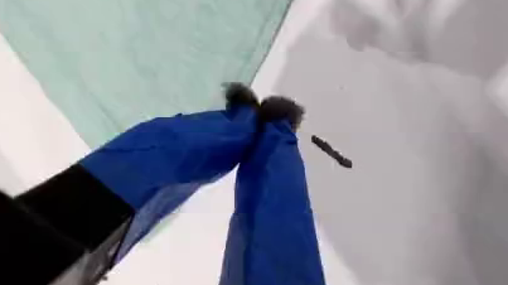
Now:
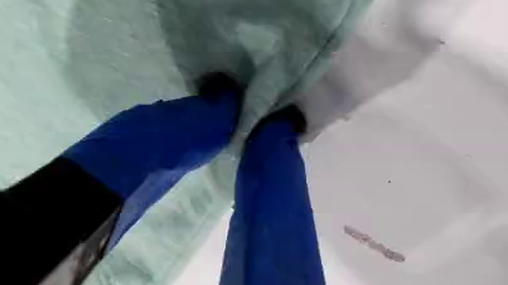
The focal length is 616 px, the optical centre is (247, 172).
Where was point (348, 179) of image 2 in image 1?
[347, 105]
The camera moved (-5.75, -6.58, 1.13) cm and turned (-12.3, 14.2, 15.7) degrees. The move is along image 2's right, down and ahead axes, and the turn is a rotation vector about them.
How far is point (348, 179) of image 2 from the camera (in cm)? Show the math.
Same point in image 1: (347, 105)
Lens distortion: small
Without the rotation = (347, 105) rotated by (12.3, -14.2, -15.7) degrees = (154, -37)
Disparity in y = -37 - 179 = -216 px
Pixels from centre = -37 - 172 = -209 px
Depth = (focal length × move down - pixels from centre × move ahead) / disparity = (616 × (-6.58) - (-209) × 1.13) / (-216) = (-4053.28 - (-236.17)) / (-216) = -3817.11 / (-216) = 17.7 cm
